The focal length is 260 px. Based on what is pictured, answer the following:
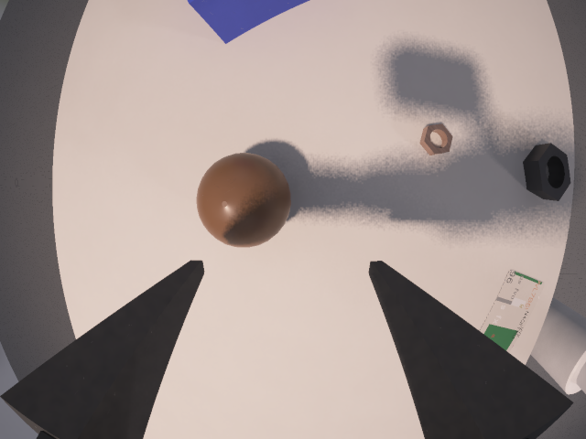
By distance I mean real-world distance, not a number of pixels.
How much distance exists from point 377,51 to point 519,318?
251 mm

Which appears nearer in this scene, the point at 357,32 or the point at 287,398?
the point at 357,32

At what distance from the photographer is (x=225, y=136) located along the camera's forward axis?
181mm

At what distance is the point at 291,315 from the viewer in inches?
7.55

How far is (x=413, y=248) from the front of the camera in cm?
17.0

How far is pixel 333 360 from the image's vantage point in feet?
0.630

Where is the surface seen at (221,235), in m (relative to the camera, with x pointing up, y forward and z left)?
(-0.009, 0.138, 0.039)

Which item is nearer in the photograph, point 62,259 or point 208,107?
point 208,107

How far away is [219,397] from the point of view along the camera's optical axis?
21.9cm

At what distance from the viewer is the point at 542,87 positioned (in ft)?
0.428

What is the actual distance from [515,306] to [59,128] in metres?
0.505

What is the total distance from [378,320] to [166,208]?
7.45 inches

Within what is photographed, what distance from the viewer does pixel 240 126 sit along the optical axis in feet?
0.584

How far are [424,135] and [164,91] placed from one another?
0.668 ft

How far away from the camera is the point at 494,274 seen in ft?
0.529

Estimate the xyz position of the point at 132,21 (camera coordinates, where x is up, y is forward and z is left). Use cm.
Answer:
(20.4, 18.0, 16.6)

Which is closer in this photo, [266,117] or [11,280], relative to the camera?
[266,117]
